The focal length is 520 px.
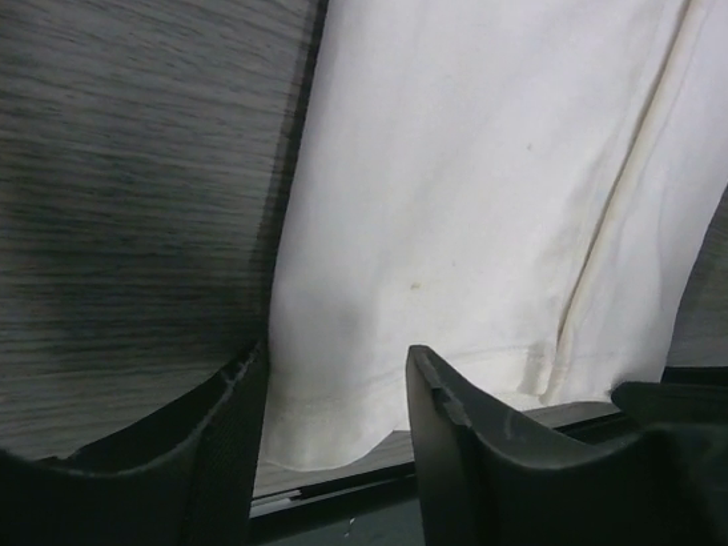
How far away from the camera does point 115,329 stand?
0.402 ft

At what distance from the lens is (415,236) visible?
0.166m

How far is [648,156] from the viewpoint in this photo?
0.227 metres

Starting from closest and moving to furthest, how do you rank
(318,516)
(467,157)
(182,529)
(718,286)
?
(182,529) < (467,157) < (318,516) < (718,286)

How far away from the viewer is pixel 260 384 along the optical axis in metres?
0.133

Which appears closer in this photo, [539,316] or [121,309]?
[121,309]

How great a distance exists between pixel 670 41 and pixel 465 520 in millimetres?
209

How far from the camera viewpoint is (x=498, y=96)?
0.165m

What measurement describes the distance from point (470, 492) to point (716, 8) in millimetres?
235

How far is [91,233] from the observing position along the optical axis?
112 millimetres

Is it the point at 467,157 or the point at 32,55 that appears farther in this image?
the point at 467,157

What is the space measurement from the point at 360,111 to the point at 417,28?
0.089 ft

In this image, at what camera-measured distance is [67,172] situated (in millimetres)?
105

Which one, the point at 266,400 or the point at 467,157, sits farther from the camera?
the point at 467,157

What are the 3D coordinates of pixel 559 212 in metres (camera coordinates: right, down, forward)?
(0.076, -0.023, 0.205)

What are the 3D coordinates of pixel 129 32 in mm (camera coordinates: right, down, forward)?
(-46, -47, 103)

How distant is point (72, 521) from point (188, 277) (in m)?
0.087

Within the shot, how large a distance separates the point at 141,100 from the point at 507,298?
14.9 centimetres

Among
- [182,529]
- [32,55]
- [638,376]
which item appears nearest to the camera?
[182,529]

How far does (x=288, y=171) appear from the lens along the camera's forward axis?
134mm

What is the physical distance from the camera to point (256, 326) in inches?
5.74

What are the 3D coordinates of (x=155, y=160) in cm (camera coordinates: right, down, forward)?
(-4.6, -2.5, 11.4)

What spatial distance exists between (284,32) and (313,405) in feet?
0.320
